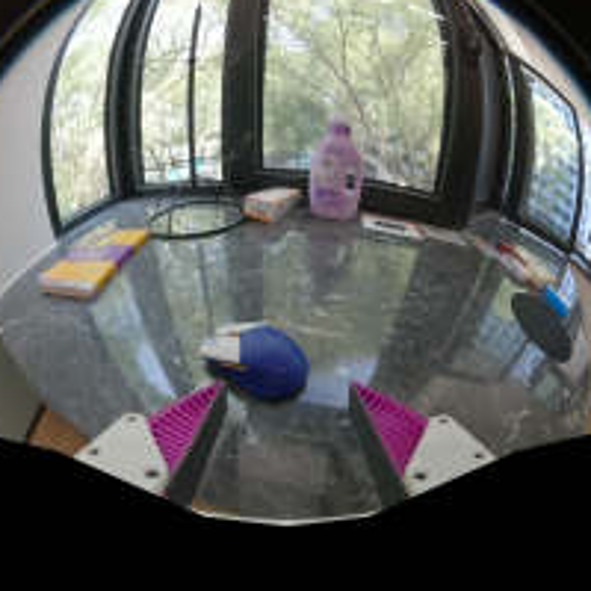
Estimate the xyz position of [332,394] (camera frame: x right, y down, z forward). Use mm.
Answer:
(36, 94, 232)

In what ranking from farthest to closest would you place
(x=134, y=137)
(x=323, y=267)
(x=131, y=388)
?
1. (x=134, y=137)
2. (x=323, y=267)
3. (x=131, y=388)

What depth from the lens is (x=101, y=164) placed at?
0.65 meters

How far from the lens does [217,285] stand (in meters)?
0.37

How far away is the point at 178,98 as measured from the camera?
0.60 metres

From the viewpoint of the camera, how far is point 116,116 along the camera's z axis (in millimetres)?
571

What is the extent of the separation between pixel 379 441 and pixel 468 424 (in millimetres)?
192

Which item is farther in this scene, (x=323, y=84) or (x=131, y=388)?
(x=323, y=84)

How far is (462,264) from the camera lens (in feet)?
1.59

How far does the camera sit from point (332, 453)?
7.16 inches

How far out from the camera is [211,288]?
1.181 feet

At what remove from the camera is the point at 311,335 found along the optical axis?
0.970 ft

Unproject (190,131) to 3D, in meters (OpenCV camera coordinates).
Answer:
(-0.235, -0.373, 0.464)

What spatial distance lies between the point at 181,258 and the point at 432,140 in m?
0.73

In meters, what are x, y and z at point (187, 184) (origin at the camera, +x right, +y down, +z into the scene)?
(-0.363, -0.376, 0.765)

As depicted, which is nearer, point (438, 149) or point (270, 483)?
point (270, 483)

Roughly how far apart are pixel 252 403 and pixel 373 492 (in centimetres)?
13.5

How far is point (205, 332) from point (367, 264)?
298 millimetres

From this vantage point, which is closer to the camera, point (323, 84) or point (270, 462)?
point (270, 462)

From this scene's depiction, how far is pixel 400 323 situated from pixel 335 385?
5.38 inches

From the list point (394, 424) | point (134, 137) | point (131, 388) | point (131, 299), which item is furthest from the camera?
point (134, 137)

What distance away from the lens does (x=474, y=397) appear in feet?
0.72

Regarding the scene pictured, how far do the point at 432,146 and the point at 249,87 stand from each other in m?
0.55
